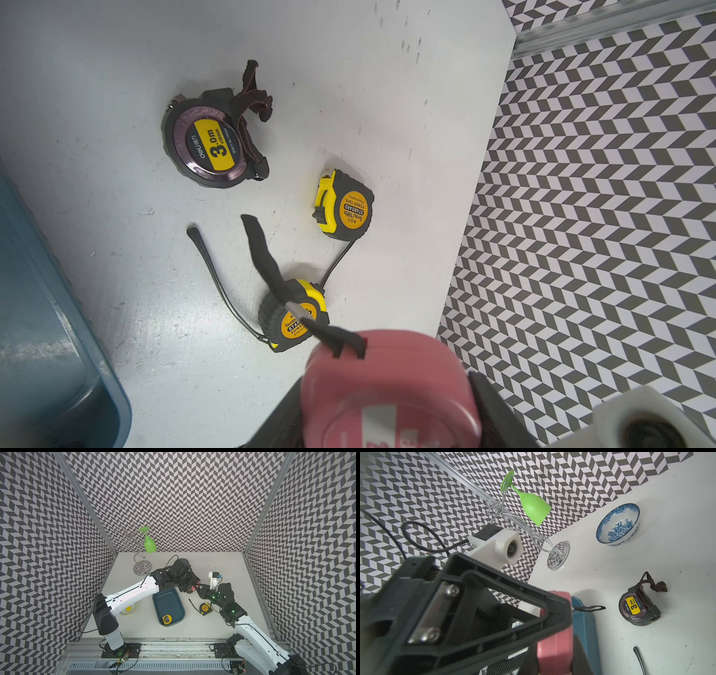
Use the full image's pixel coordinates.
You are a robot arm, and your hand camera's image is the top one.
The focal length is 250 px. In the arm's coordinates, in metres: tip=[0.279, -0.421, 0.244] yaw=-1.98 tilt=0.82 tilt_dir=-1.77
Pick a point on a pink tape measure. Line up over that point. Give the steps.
Pink tape measure: pixel (388, 388)
Spot straight below the gripper: (209, 238)
Error right in the image ~ -0.014 m, after correcting for the viewing angle (in raw pixels, the point is right of the landing spot)
Error up in the image ~ 0.020 m, after correcting for the viewing angle (in raw pixels, the point is below the landing spot)
Image right, in the arm's axes = (cos(yaw), sin(yaw)) = (cos(-1.98), sin(-1.98)) = (-0.398, -0.917)
Image up, in the arm's axes = (-sin(yaw), cos(yaw)) = (0.917, -0.398)
Move = error right * image right + error up * image up = -0.014 * (-0.398, -0.917) + 0.020 * (0.917, -0.398) = (0.024, 0.005) m
Target = tip + move = (0.279, -0.421) + (0.024, 0.005) = (0.303, -0.416) m
Distance to move = sqrt(0.024**2 + 0.005**2) = 0.025 m
Lined up already (within 0.02 m)? 0.025 >= 0.02, so no
